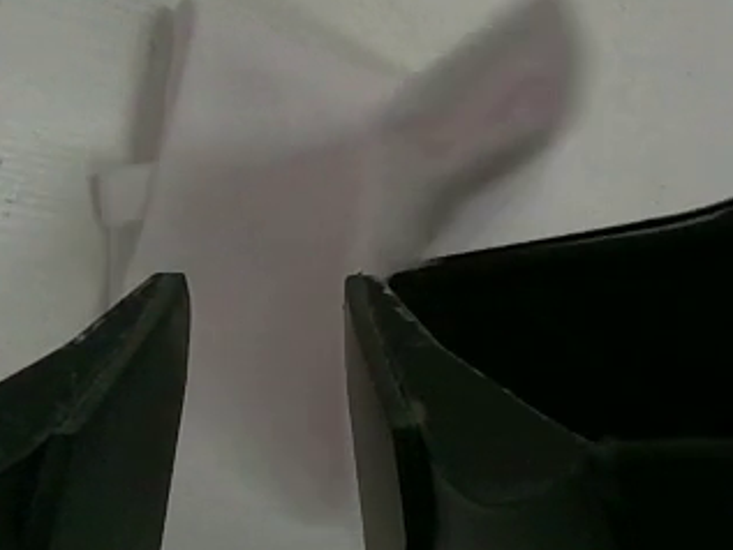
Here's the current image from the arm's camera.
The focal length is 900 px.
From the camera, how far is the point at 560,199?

16.3in

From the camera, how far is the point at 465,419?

3.4in

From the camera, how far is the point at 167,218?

10.3in

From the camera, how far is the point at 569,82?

16.2in

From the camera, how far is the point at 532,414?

3.6in

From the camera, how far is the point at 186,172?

10.5in

